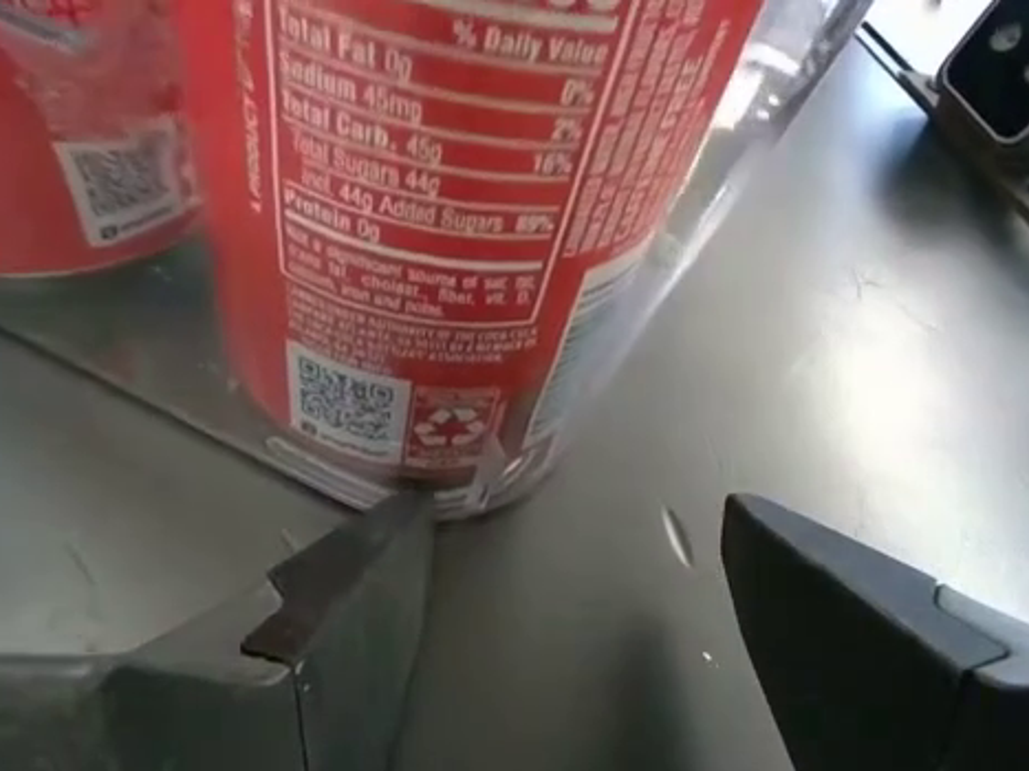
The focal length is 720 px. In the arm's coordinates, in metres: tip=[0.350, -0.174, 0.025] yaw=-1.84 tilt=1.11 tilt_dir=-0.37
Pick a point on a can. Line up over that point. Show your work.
Can: pixel (463, 221)
Going straight down, the gripper lands at: (551, 582)
Error right in the picture ≈ -0.025 m
Error up in the picture ≈ -0.003 m
Picture right, in the arm's axes = (cos(yaw), sin(yaw)) = (cos(-1.84), sin(-1.84)) = (-0.266, -0.964)
Picture up, in the arm's axes = (-sin(yaw), cos(yaw)) = (0.964, -0.266)
Move = error right * picture right + error up * picture up = -0.025 * (-0.266, -0.964) + (-0.003) * (0.964, -0.266) = (0.004, 0.025) m
Target = tip + move = (0.350, -0.174) + (0.004, 0.025) = (0.354, -0.149) m
Distance to move = sqrt(0.004^2 + 0.025^2) = 0.025 m
Already lined up (within 0.02 m)? 0.025 >= 0.02, so no
